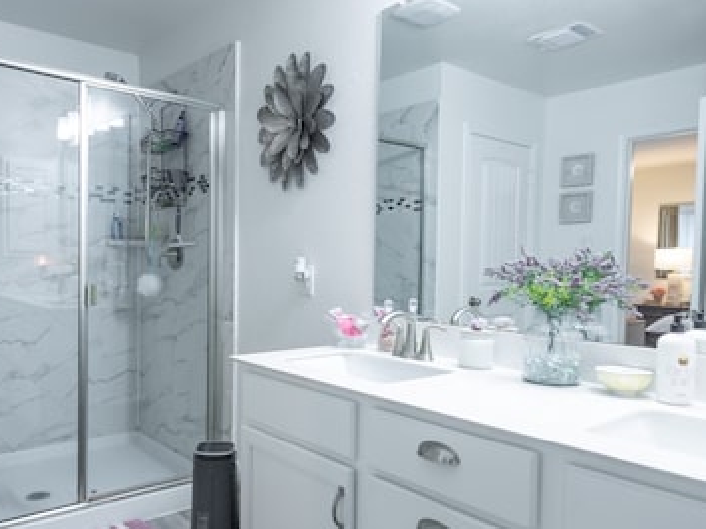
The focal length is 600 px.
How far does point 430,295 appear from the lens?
78.7 inches

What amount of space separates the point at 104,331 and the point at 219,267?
3.06 feet

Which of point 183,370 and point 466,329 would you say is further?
point 183,370

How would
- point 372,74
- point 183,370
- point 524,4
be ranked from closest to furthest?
1. point 524,4
2. point 372,74
3. point 183,370

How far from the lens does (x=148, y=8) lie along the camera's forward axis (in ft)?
9.77

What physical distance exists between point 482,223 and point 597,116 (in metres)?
0.42

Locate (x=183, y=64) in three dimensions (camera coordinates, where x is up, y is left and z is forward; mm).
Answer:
(1074, 921, 3183)

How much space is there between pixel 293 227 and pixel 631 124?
1.35m

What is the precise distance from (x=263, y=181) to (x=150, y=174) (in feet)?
2.99

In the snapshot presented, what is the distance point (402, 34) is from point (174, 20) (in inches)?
64.1

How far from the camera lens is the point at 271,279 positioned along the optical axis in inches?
104

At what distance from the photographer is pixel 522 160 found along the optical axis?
68.8 inches

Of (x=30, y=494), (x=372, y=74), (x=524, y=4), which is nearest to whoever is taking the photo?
(x=524, y=4)

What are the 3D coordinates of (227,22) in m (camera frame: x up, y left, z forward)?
(1.16, 0.62, 2.89)

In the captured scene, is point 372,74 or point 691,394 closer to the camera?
point 691,394

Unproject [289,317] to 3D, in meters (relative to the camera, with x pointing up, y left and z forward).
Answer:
(-0.23, 0.28, 2.55)

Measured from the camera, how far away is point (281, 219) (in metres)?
2.58

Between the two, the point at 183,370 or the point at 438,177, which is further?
the point at 183,370

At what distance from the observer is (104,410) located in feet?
10.7

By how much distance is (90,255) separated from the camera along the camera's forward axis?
3131 millimetres

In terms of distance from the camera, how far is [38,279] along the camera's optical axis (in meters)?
3.10

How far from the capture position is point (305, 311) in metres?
2.46

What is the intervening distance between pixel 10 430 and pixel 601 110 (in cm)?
311
